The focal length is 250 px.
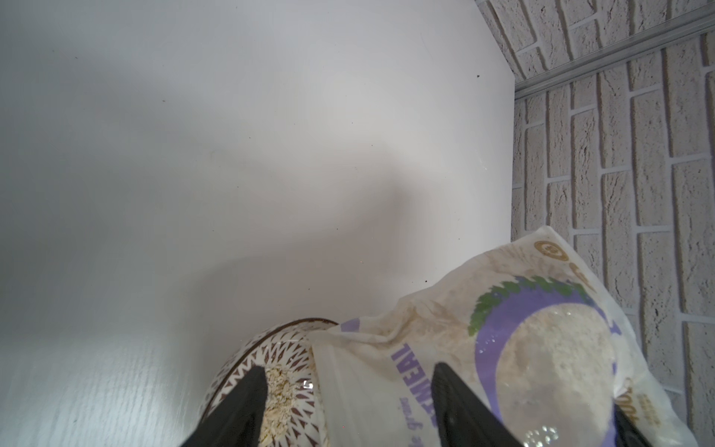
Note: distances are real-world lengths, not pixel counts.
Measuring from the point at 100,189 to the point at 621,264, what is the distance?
746 millimetres

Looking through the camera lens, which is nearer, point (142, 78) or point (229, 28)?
point (142, 78)

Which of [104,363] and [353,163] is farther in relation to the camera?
[353,163]

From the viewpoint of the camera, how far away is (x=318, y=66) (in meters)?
0.225

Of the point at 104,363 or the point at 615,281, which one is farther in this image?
the point at 615,281

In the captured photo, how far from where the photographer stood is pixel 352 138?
250 millimetres

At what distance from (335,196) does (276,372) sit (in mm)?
141

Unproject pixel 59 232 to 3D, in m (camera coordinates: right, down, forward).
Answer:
(-0.142, 0.002, 0.121)

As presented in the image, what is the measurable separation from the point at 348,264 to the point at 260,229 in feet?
0.299

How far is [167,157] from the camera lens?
0.150 meters

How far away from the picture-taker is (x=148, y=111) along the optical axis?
0.145 metres

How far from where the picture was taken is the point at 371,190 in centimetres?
26.6

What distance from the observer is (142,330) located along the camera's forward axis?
141 millimetres

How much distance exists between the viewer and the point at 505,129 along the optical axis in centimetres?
56.6

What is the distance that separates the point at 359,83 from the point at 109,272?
24.7cm

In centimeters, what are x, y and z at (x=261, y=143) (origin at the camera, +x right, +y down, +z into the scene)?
(-6.9, -5.9, 18.8)

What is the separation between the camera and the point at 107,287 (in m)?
0.132

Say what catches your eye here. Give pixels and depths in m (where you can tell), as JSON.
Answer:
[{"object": "patterned bowl", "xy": [271, 345], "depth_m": 0.143}, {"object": "pouch label", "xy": [542, 348]}]
